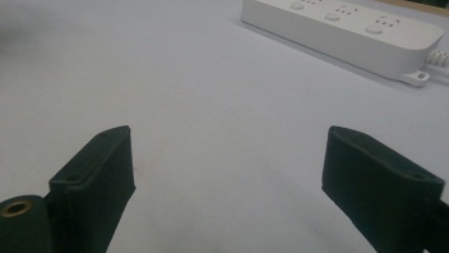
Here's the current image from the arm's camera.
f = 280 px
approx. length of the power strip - 19.1 centimetres.
